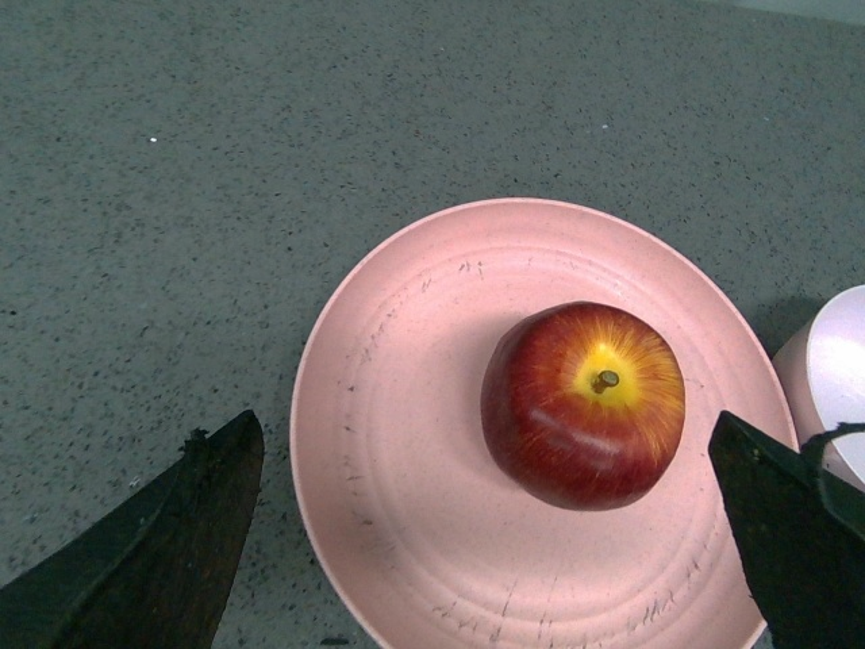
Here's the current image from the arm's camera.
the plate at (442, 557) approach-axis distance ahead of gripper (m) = 0.069
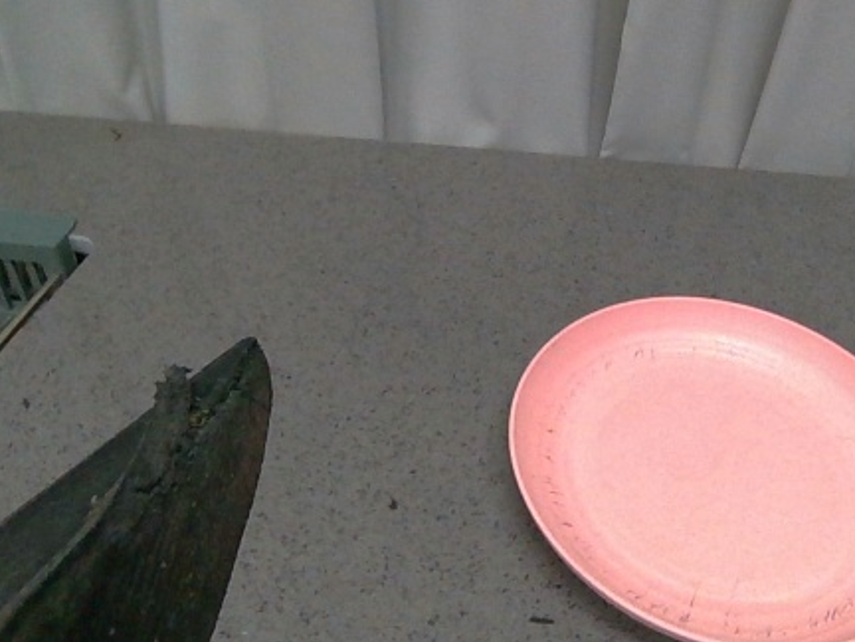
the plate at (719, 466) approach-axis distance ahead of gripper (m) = 0.227
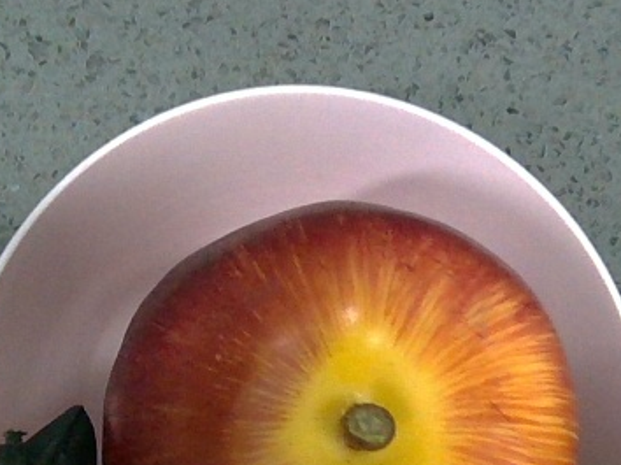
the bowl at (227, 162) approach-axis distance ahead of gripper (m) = 0.054
